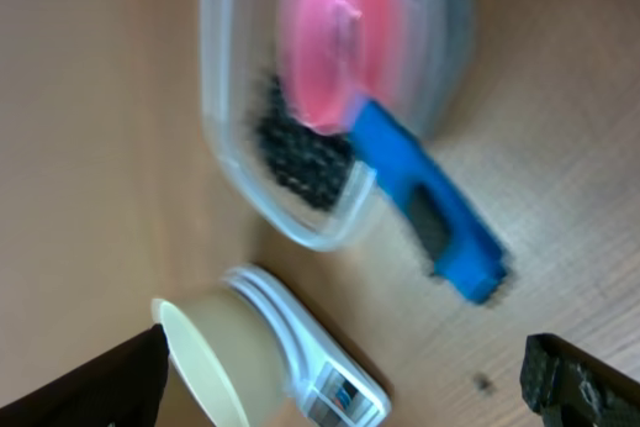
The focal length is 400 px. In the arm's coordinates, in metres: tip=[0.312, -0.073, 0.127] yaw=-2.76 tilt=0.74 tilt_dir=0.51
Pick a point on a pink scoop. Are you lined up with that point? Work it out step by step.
Pink scoop: at (326, 64)
Spot straight below the gripper: (442, 269)
Offset right in the picture ≈ -0.106 m
Offset up in the picture ≈ 0.040 m
Picture right, in the arm's axes = (cos(yaw), sin(yaw)) = (cos(-2.76), sin(-2.76)) = (-0.928, -0.372)
Picture up, in the arm's axes = (-sin(yaw), cos(yaw)) = (0.372, -0.928)
Move = offset right × picture right + offset up × picture up = -0.106 × (-0.928, -0.372) + 0.040 × (0.372, -0.928) = (0.113, 0.002) m
Goal = tip + move = (0.312, -0.073) + (0.113, 0.002) = (0.425, -0.071) m
Distance to move = √(0.113² + 0.002²) = 0.113 m
Lined up (within 0.02 m)? 0.113 ≥ 0.02, so no
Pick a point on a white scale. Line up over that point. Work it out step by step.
White scale: at (339, 396)
Spot straight below the gripper: (442, 269)
Offset right in the picture ≈ -0.127 m
Offset up in the picture ≈ -0.274 m
Picture right, in the arm's axes = (cos(yaw), sin(yaw)) = (cos(-2.76), sin(-2.76)) = (-0.928, -0.372)
Picture up, in the arm's axes = (-sin(yaw), cos(yaw)) = (0.372, -0.928)
Move = offset right × picture right + offset up × picture up = -0.127 × (-0.928, -0.372) + (-0.274) × (0.372, -0.928) = (0.016, 0.302) m
Goal = tip + move = (0.312, -0.073) + (0.016, 0.302) = (0.328, 0.229) m
Distance to move = √(0.016² + 0.302²) = 0.302 m
Lined up to begin with (within 0.02 m)? 0.302 ≥ 0.02, so no
